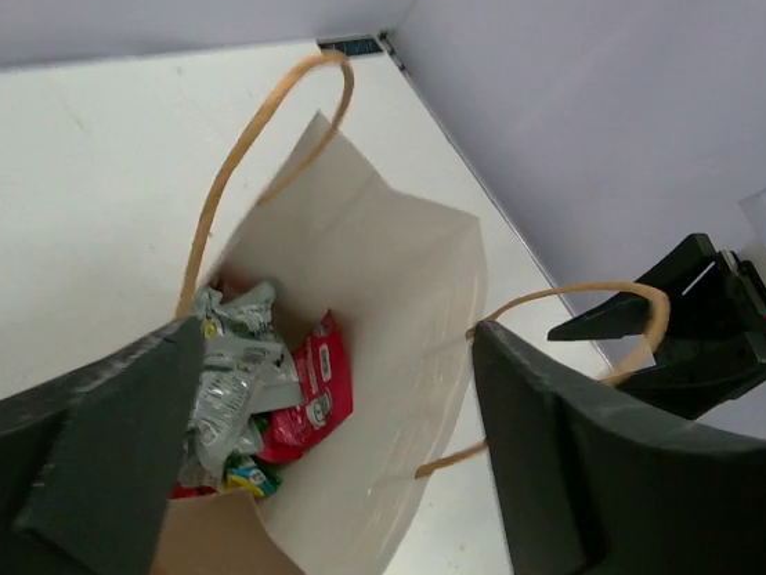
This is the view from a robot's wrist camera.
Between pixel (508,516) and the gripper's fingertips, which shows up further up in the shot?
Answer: The gripper's fingertips.
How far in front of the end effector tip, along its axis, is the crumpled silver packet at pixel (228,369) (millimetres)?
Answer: 103
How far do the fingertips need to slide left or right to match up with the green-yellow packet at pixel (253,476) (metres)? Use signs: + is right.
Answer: -0.07
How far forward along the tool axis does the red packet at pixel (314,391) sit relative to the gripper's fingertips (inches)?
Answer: 4
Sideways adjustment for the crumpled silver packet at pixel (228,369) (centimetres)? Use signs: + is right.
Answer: -8
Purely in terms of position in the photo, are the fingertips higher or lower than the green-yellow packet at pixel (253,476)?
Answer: Higher.
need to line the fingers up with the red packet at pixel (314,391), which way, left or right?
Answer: left
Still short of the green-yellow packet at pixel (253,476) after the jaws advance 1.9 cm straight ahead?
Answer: Yes.
